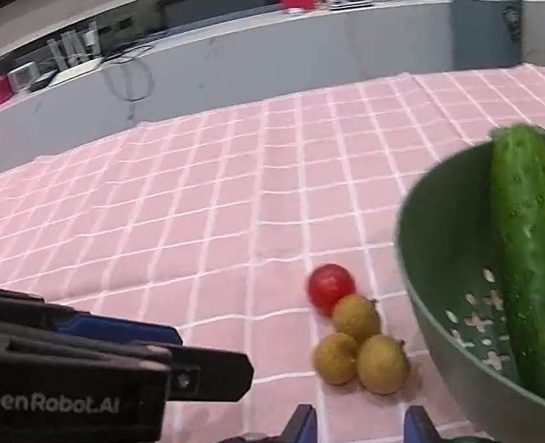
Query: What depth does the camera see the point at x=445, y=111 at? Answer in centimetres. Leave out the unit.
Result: 48.0
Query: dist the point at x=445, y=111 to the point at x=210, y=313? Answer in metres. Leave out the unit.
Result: 0.331
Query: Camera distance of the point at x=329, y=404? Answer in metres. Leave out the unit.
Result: 0.222
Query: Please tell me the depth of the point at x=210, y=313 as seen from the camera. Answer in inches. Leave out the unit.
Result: 11.7
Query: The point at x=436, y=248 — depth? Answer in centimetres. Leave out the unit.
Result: 22.7
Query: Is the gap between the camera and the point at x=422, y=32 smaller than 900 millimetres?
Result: no
